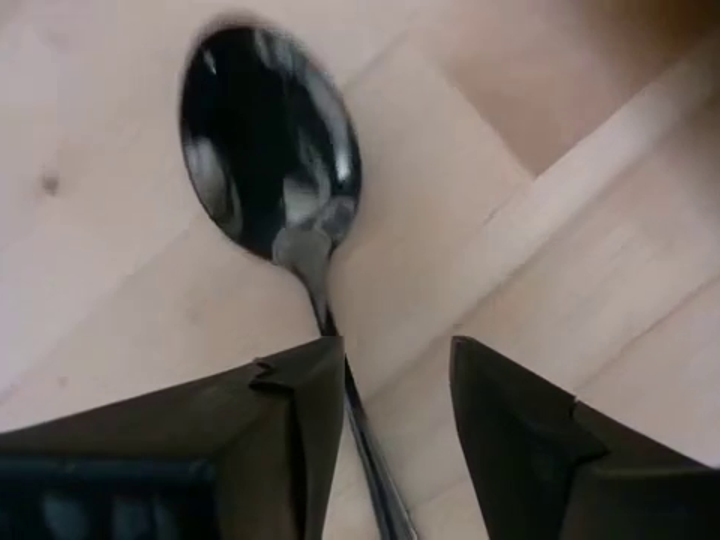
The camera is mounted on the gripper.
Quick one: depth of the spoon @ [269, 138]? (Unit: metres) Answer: Close to 0.100 metres.
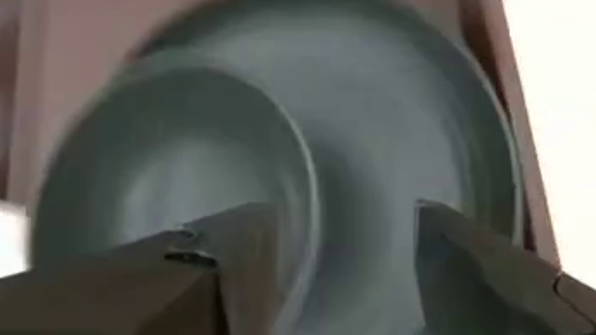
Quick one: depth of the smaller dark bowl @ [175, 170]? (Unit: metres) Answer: Close to 0.306 metres.
